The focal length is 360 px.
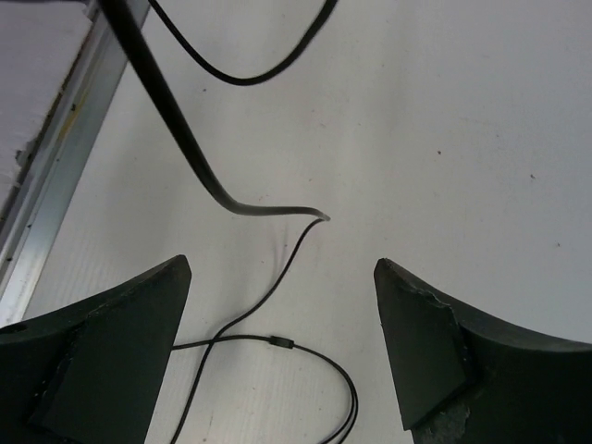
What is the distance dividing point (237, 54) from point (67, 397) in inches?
15.13

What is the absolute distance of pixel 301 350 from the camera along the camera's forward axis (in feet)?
1.059

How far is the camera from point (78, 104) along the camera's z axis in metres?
0.325

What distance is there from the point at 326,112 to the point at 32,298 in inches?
12.64

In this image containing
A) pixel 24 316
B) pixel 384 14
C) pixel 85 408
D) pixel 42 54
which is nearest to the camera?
pixel 85 408

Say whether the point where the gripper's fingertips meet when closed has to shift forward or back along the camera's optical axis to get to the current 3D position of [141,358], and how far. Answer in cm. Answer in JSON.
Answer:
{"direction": "back", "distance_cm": 4.4}

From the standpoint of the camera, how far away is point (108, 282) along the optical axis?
293 mm

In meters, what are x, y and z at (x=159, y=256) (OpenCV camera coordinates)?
(-0.117, 0.025, 0.309)

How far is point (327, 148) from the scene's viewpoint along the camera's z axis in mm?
387

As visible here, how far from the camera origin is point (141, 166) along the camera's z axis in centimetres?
32.5

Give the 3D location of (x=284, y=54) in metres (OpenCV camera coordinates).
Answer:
(-0.013, -0.194, 0.404)

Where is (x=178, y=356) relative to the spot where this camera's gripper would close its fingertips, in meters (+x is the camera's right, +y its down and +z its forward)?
(-0.090, 0.088, 0.143)

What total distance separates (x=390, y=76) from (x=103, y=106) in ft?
1.055

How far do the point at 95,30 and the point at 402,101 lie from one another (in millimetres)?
338

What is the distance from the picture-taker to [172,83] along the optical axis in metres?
0.356

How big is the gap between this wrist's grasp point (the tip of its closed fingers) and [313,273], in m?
0.199

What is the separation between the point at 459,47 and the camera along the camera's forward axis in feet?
1.607

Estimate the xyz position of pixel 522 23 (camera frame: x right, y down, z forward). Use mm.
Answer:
(343, -310, 544)

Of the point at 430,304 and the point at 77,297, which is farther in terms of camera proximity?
the point at 77,297

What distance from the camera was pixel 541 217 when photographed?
449 mm

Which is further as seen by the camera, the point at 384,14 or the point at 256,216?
the point at 384,14

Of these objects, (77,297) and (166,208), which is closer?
(77,297)

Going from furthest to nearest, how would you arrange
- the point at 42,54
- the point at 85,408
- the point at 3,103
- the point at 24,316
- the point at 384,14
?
the point at 384,14, the point at 42,54, the point at 3,103, the point at 24,316, the point at 85,408

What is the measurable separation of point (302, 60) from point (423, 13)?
211 millimetres

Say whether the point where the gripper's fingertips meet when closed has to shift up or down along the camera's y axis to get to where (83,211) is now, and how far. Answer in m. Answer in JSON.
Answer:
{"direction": "up", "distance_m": 0.030}

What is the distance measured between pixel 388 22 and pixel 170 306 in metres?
0.475

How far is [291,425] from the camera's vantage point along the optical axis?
30.4 centimetres
